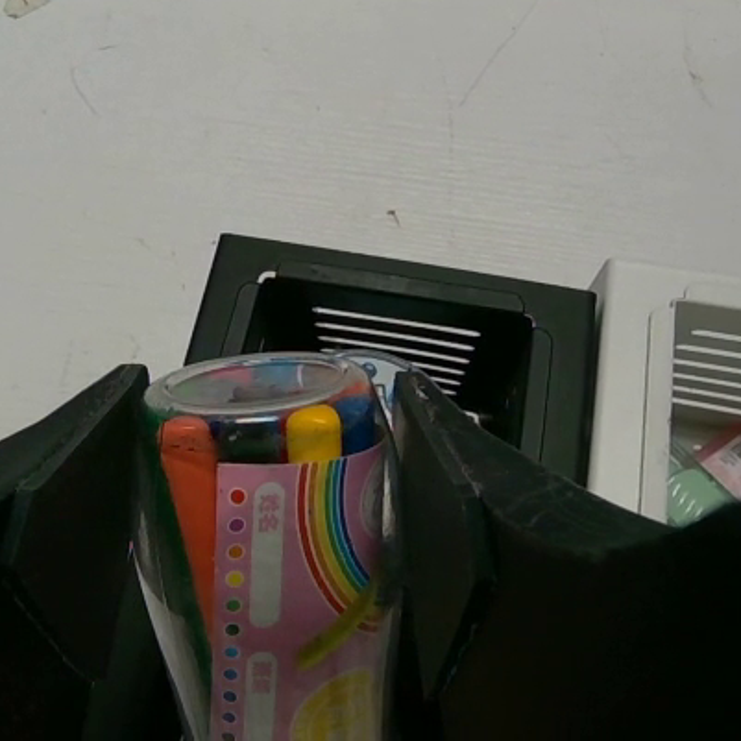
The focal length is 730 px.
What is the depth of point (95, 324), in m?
0.349
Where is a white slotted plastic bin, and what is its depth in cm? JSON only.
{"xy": [634, 335], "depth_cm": 19.0}
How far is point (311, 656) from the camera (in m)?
0.115
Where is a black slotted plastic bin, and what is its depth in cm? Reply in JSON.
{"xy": [376, 270], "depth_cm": 20.3}
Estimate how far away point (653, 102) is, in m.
0.366
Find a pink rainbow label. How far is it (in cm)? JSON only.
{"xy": [274, 594], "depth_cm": 11.3}
